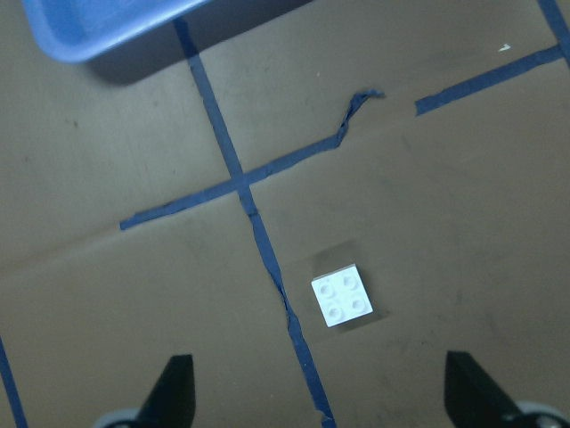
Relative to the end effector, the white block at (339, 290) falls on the right.
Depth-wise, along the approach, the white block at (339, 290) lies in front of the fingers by 0.11 meters.
